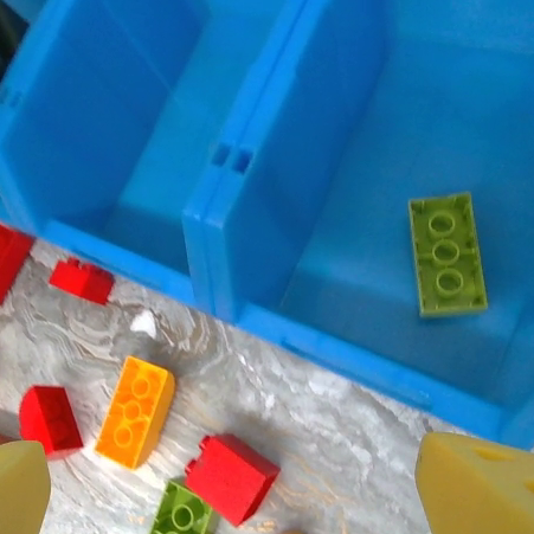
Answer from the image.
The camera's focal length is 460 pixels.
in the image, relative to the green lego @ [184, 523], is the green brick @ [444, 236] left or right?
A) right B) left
A)
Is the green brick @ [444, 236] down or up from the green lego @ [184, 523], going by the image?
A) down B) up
B)
